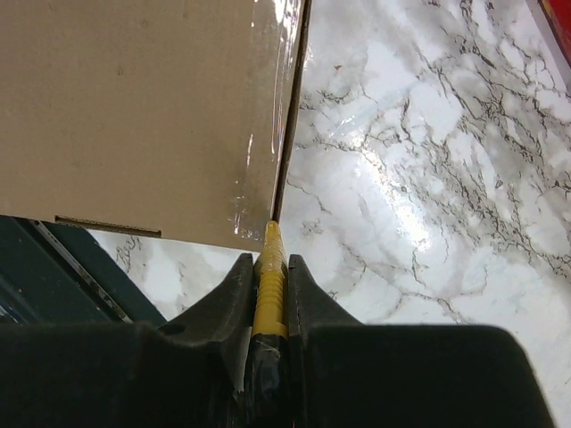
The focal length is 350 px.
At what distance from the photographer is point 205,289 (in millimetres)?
278

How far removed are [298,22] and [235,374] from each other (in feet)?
0.555

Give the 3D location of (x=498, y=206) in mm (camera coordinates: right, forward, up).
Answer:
(157, 260, 7)

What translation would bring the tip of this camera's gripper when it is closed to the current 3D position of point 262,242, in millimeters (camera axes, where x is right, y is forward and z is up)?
(-8, 47, 5)

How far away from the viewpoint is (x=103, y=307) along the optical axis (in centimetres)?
28.7

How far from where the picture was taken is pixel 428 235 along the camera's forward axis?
266 mm

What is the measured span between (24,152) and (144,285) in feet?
0.444

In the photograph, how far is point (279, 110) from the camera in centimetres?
18.5

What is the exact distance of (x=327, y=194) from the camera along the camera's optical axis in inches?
10.07

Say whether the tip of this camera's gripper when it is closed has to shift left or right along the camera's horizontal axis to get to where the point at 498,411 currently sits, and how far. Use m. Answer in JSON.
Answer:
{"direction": "right", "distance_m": 0.024}

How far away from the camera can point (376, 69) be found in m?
0.230

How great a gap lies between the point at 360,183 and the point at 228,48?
13.0 cm

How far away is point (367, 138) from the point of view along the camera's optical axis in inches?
9.60

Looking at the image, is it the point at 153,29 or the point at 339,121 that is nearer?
the point at 153,29

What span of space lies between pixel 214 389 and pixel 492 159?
25.7 cm

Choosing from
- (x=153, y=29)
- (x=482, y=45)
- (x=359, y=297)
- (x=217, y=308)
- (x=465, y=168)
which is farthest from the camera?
(x=359, y=297)

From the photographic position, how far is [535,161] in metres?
0.250

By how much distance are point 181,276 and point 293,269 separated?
17.7 centimetres

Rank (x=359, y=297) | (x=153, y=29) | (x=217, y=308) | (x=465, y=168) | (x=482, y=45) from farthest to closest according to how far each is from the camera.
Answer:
(x=359, y=297) → (x=465, y=168) → (x=482, y=45) → (x=153, y=29) → (x=217, y=308)

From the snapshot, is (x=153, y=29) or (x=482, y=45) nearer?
(x=153, y=29)

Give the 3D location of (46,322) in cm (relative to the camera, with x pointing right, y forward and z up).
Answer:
(-19.9, 28.6, -8.8)

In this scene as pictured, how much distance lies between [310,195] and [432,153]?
3.61 inches

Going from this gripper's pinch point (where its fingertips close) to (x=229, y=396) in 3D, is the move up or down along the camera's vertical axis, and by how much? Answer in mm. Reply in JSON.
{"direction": "down", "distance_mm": 18}

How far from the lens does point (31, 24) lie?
0.533 feet

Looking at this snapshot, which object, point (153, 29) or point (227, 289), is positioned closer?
point (227, 289)

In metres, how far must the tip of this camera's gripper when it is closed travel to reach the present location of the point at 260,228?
0.048

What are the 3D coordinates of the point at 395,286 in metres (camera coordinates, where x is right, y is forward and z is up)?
(0.086, 0.279, -0.057)
